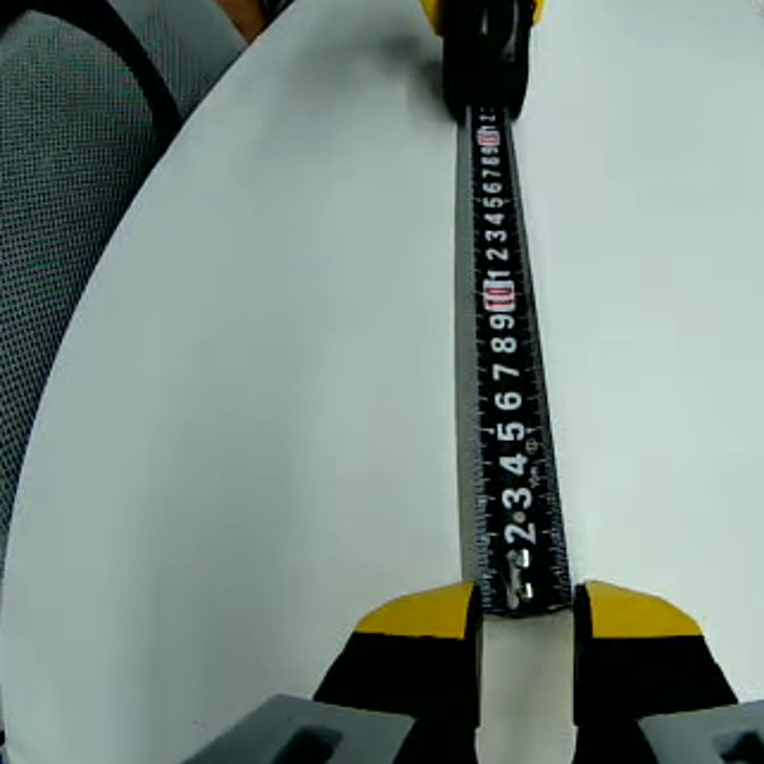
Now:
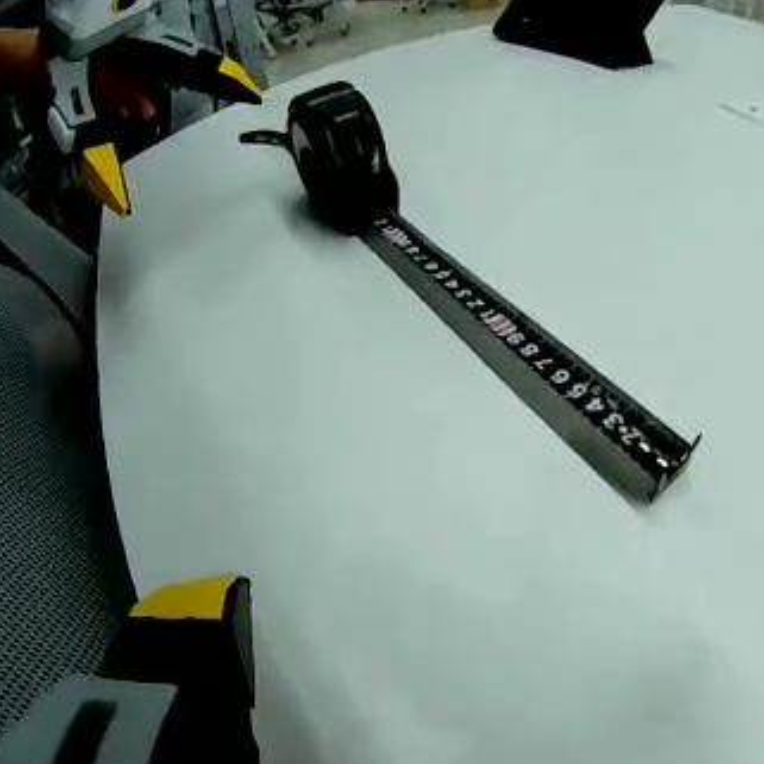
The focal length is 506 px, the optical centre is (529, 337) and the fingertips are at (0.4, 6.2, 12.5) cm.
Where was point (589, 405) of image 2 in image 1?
[506, 460]
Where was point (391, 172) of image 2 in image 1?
[526, 69]
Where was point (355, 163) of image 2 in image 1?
[480, 41]
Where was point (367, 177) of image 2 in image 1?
[493, 62]
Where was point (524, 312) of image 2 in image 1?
[534, 295]
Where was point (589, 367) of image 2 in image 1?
[545, 411]
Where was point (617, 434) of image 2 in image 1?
[506, 519]
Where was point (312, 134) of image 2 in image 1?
[457, 1]
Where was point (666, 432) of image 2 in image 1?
[560, 560]
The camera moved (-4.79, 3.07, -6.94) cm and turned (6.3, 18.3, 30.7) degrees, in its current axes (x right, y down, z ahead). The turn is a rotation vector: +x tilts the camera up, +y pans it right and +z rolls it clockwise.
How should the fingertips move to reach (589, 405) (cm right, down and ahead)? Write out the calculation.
In image 1: (506, 460)
Lens distortion: small
With the camera's turn undone = (506, 460) rotated by (-6.3, -18.3, -30.7) degrees = (430, 564)
Disparity in x = 430 - 589 = -159 px
Pixels from centre = 430 - 529 = -99 px
Depth = (focal length * move right - pixels from centre * move ahead) / disparity = (506 * (-4.79) - (-99) * (-6.94)) / (-159) = (-2423.74 - 687.06) / (-159) = -3110.8 / (-159) = 19.6 cm
Right of the camera = (x - centre x) * depth / focal length = (589 - 529) * 19.6 / 506 = 2.3 cm
Down from the camera = (y - centre y) * depth / focal length = (405 - 337) * 19.6 / 506 = 2.6 cm
Offset = (right, down, depth) - fingertips = (2.3, 2.6, 19.6) - (0.4, 6.2, 12.5) = (1.9, -3.6, 7.1) cm
Between the fingers? no
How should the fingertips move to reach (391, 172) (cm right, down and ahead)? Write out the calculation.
In image 1: (526, 69)
Lens distortion: significant, but it mostly cancels in the depth
With the camera's turn undone = (526, 69) rotated by (-6.3, -18.3, -30.7) degrees = (238, 197)
Disparity in x = 238 - 391 = -153 px
Pixels from centre = 238 - 529 = -291 px
Depth = (focal length * move right - pixels from centre * move ahead) / disparity = (506 * (-4.79) - (-291) * (-6.94)) / (-153) = (-2423.74 - 2019.54) / (-153) = -4443.28 / (-153) = 29.0 cm
Right of the camera ≈ -8.5 cm
Down from the camera ≈ -10.1 cm
Offset = (right, down, depth) - fingertips = (-8.5, -10.1, 29.0) - (0.4, 6.2, 12.5) = (-8.9, -16.3, 16.5) cm
Between the fingers? no
